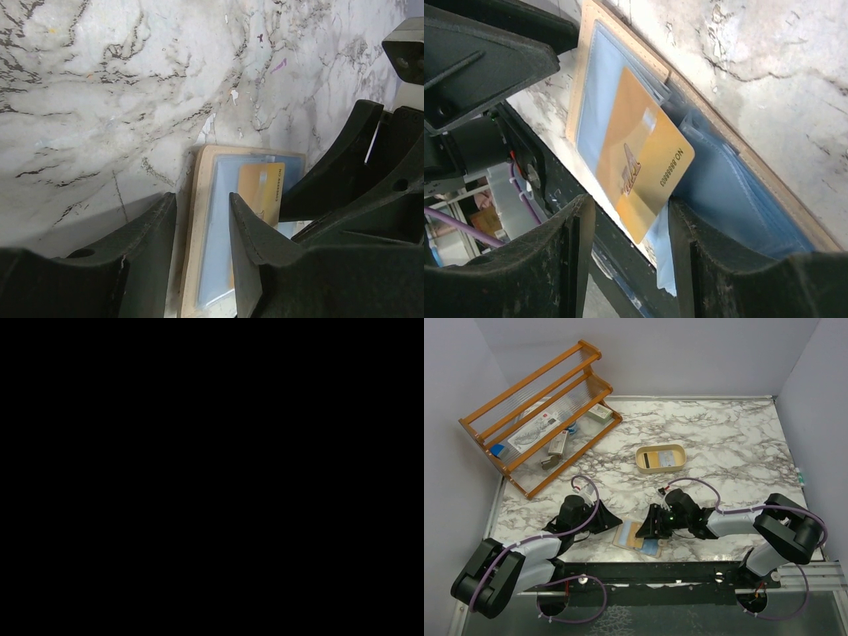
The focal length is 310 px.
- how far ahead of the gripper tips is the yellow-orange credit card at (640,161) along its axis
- Roughly 0.012 m.
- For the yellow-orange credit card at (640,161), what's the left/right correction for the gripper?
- My estimate is 0.005 m right.
